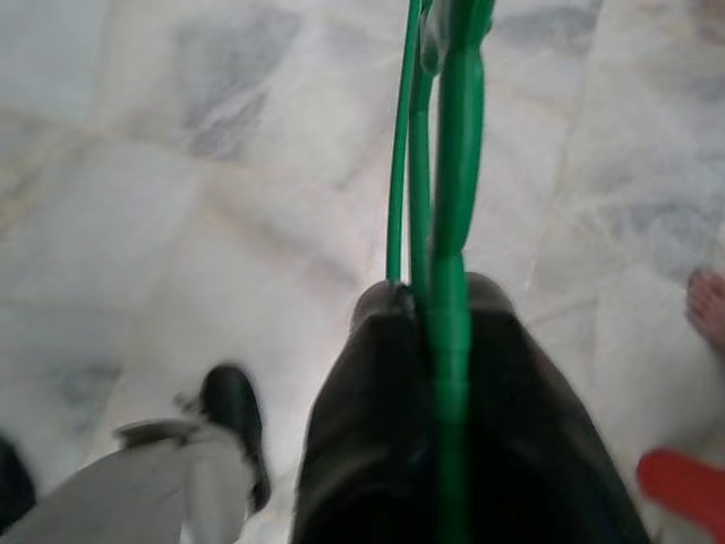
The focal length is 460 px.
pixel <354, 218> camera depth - 24.5in
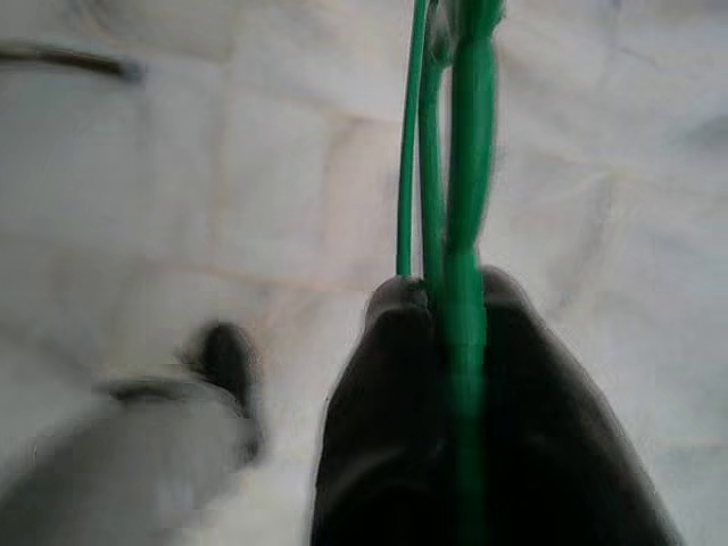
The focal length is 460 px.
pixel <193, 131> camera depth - 24.2in
